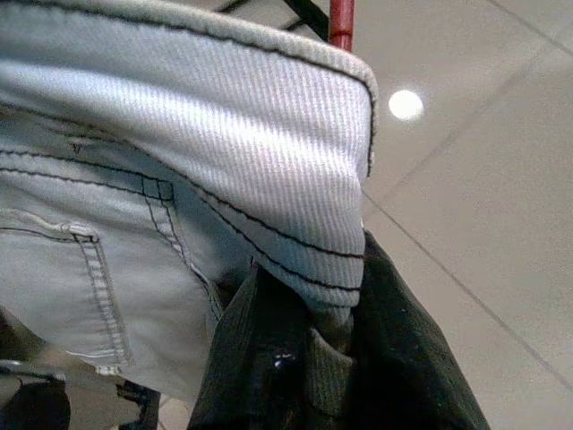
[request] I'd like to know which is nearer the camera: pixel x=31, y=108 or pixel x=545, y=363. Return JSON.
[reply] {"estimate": "pixel x=31, y=108"}
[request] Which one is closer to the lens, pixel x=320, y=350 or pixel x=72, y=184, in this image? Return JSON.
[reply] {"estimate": "pixel x=320, y=350"}
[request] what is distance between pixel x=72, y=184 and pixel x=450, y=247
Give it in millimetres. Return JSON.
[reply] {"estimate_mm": 696}
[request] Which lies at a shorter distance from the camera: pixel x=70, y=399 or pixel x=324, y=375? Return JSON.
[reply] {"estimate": "pixel x=324, y=375"}
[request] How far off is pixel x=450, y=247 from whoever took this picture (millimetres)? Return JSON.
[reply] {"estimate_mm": 681}
